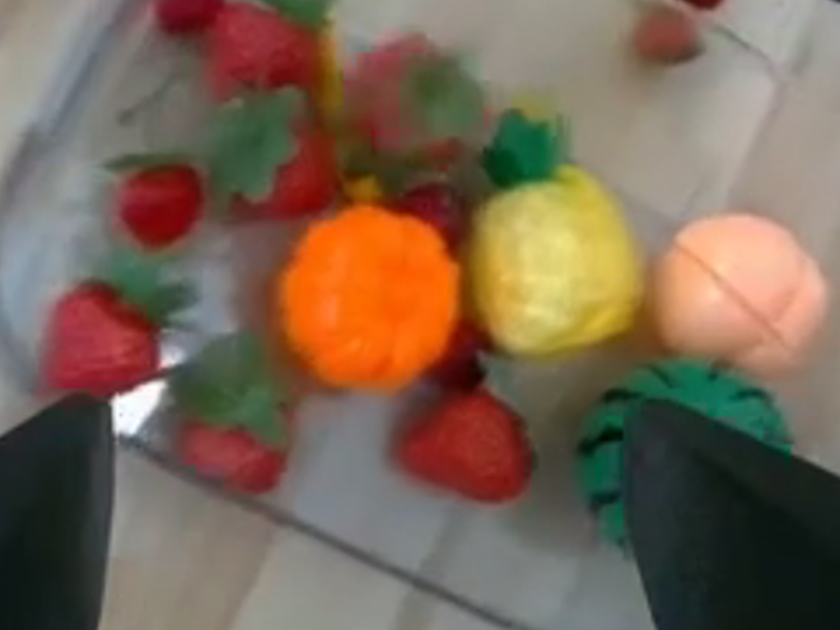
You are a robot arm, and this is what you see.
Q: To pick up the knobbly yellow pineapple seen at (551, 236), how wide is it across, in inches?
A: About 1.7 inches across.
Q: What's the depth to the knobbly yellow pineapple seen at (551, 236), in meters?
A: Around 0.320 meters.
